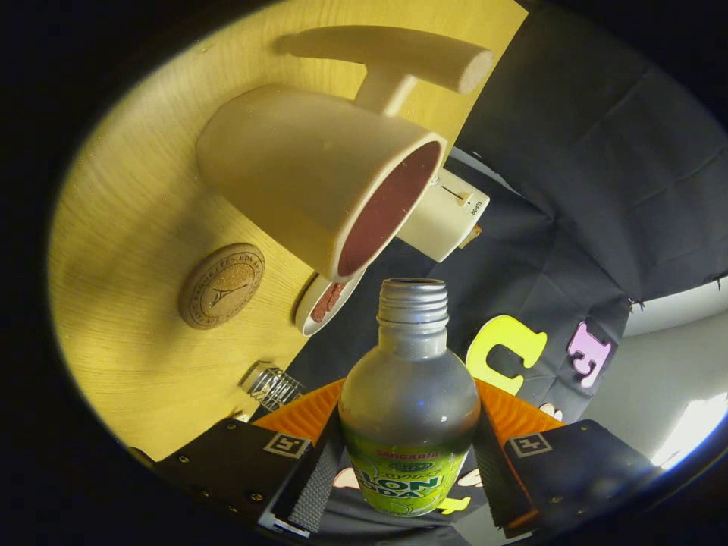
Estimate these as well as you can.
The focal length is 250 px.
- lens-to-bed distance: not found
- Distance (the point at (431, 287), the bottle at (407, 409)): 2.2 inches
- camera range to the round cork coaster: 7.0 inches
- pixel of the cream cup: (309, 174)
